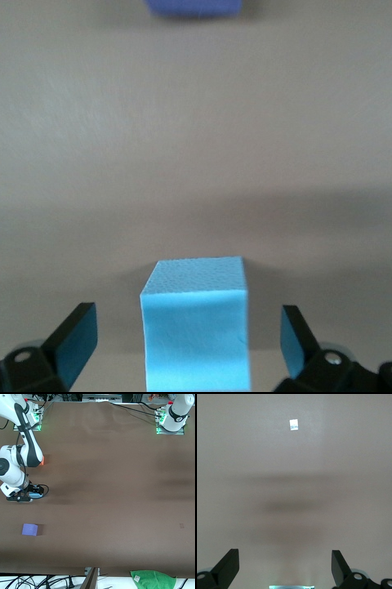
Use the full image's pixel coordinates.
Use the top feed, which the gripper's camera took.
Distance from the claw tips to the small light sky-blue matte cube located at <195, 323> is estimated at 0.8 cm.
